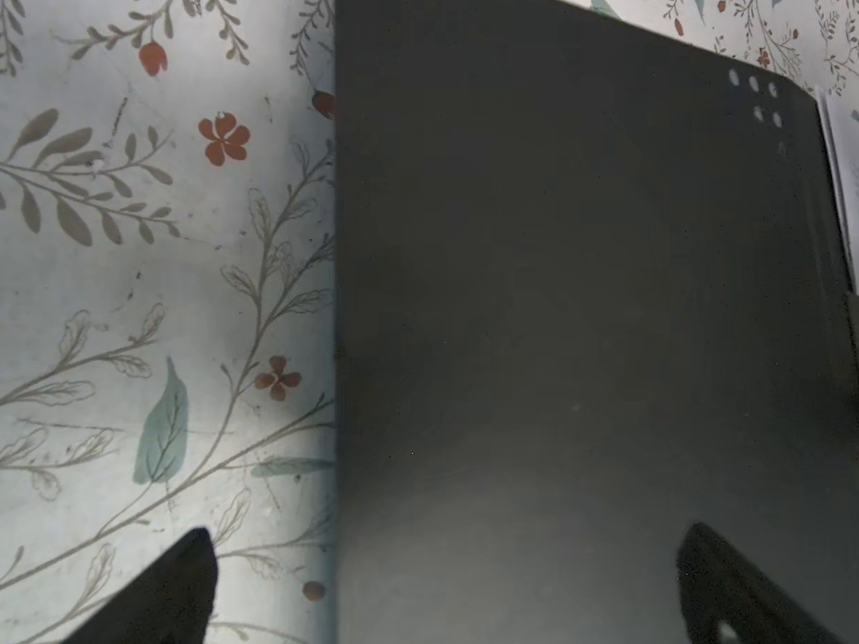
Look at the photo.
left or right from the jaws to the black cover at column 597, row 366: right
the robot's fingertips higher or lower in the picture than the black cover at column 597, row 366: lower
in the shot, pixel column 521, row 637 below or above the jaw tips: below
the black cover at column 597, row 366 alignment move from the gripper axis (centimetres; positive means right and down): [6.0, 2.0]
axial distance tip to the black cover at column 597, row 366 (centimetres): 8.7
